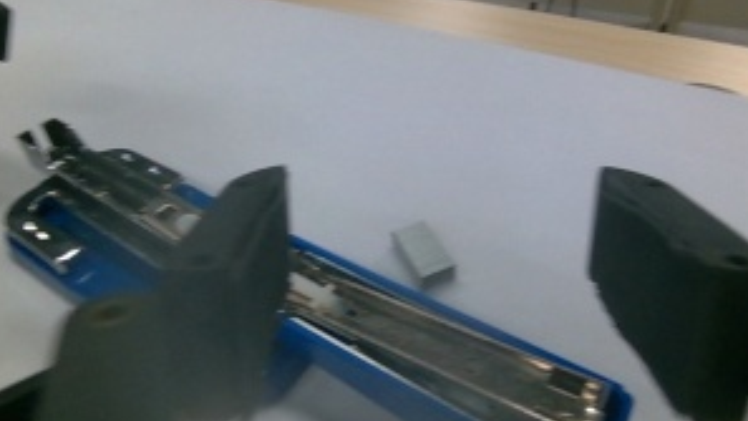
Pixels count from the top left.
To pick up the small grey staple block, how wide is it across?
0.014 m.
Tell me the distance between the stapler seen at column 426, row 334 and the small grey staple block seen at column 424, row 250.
0.060 m.
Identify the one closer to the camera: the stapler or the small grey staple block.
The stapler.
